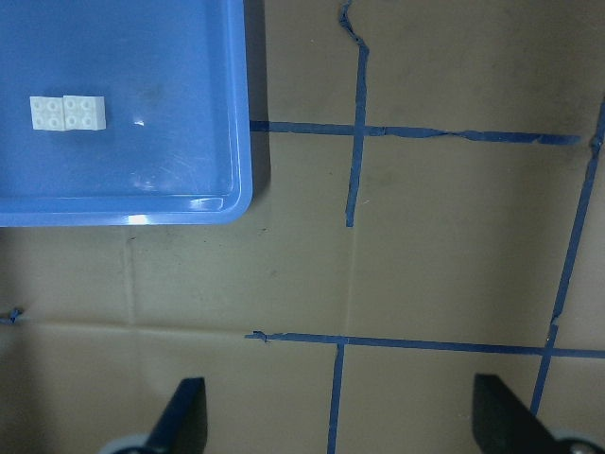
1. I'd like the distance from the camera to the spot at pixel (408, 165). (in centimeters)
Depth: 45.4 cm.
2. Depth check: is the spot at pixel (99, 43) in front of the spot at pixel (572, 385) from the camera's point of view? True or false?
True.
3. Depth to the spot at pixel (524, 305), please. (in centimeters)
It's 49.4 cm away.
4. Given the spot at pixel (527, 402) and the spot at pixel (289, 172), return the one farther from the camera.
The spot at pixel (527, 402) is further.
